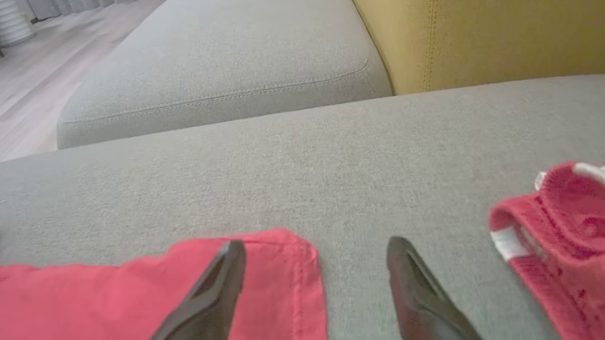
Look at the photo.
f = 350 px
* **far object the surface at (154, 158) vs the surface at (307, 178):** The surface at (154, 158)
* **far object the surface at (56, 308) vs the surface at (209, 101):** The surface at (209, 101)
* **far object the surface at (198, 170) vs the surface at (495, 70):** The surface at (495, 70)
* **sensor-to-surface at (392, 127) distance:** 31.4 cm
* **d(the surface at (307, 178), the surface at (392, 127)):** 10.0 cm
